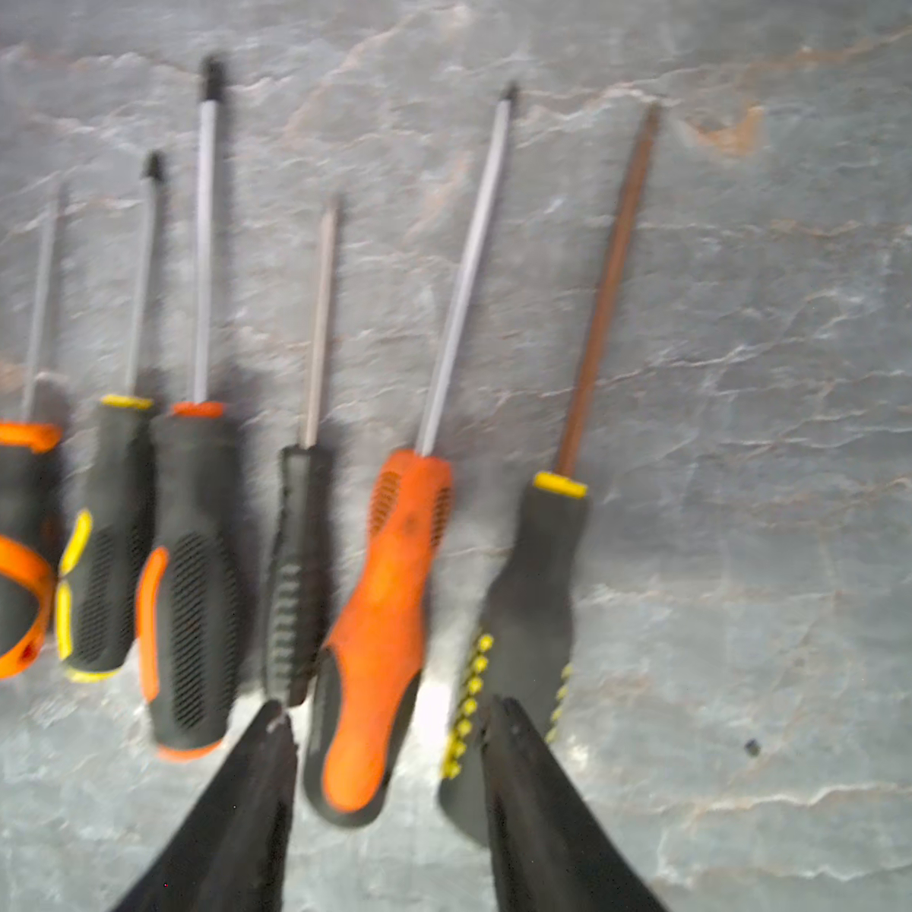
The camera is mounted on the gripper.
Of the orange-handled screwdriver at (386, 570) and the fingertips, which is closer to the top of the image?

The orange-handled screwdriver at (386, 570) is closer to the top edge than the fingertips.

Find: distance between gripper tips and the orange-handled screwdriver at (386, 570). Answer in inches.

The fingertips are 1.9 inches from the orange-handled screwdriver at (386, 570).

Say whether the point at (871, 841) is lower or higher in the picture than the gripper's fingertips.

The point at (871, 841) is lower in the picture.

